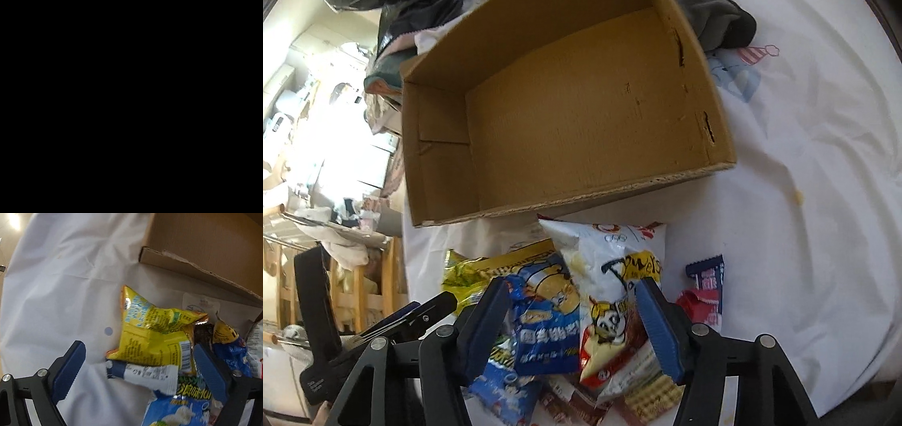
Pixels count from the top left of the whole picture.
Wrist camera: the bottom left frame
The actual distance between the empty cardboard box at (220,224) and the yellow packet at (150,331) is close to 0.22 m.
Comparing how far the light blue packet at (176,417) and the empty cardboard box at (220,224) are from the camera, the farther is the empty cardboard box.
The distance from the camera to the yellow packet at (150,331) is 0.13 m.
